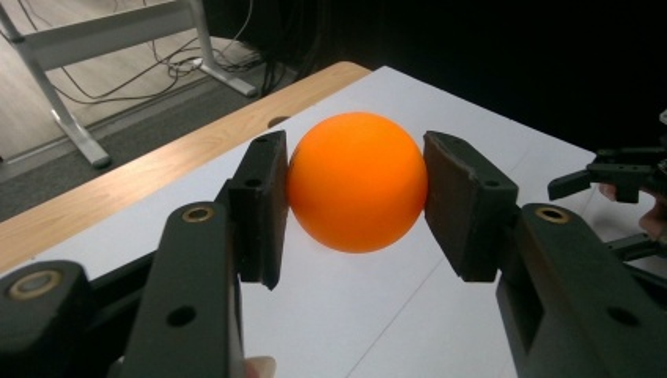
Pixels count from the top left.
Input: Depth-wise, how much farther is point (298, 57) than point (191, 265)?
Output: 74.2 inches
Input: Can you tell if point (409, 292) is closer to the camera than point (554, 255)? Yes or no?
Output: no
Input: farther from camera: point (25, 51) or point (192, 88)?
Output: point (192, 88)
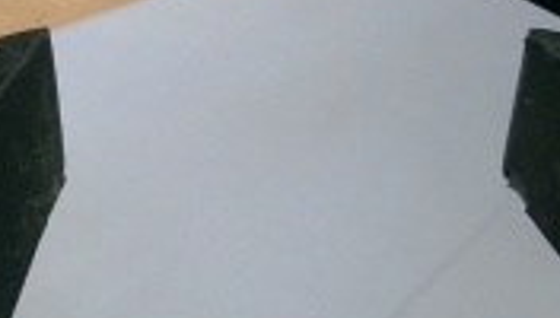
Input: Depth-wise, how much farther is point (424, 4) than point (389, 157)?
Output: 6.5 inches
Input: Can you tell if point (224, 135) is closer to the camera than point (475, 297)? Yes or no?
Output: no
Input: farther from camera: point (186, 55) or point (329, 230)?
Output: point (186, 55)
